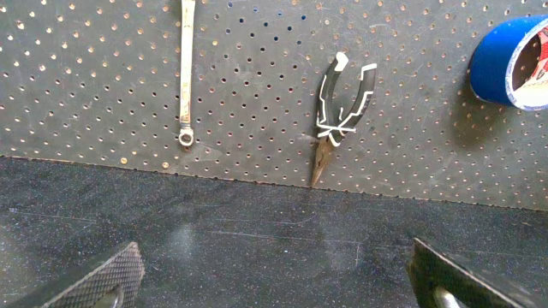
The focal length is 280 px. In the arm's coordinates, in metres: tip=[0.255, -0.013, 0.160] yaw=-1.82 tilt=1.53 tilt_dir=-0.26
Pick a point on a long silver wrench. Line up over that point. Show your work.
Long silver wrench: pixel (186, 68)
Going straight down, the gripper lands: below the picture
Error right in the picture ~ -0.105 m
Error up in the picture ~ 0.239 m
Picture right, in the arm's axes = (cos(yaw), sin(yaw)) = (cos(-1.82), sin(-1.82)) = (-0.247, -0.969)
Picture up, in the arm's axes = (-sin(yaw), cos(yaw)) = (0.969, -0.247)
Move = error right * picture right + error up * picture up = -0.105 * (-0.247, -0.969) + 0.239 * (0.969, -0.247) = (0.258, 0.043) m
Goal = tip + move = (0.255, -0.013) + (0.258, 0.043) = (0.513, 0.030) m
Length of the move = sqrt(0.258**2 + 0.043**2) = 0.262 m
Lined up before the move (within 0.02 m)? 0.262 >= 0.02, so no
